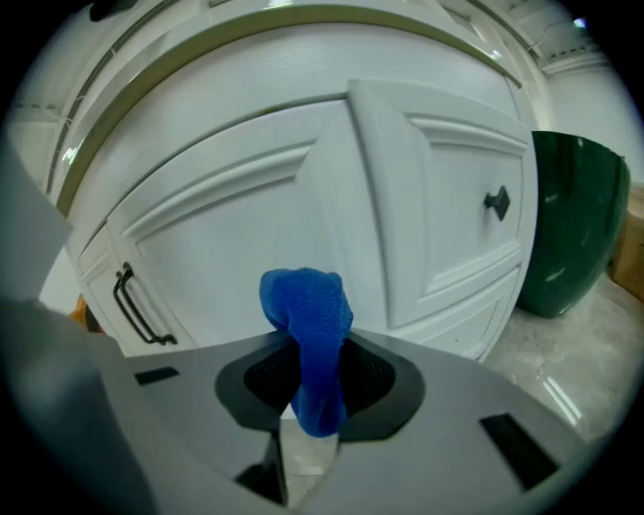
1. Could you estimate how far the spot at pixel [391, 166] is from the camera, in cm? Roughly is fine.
Maybe 10 cm.
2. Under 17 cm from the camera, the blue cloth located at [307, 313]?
Yep
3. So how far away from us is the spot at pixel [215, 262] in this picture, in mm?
It's 116 mm away.
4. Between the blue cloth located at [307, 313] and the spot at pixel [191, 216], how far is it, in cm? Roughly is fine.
I'd say 12 cm.
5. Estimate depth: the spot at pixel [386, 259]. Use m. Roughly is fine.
It's 0.12 m away.
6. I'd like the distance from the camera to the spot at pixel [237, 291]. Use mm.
About 127 mm.
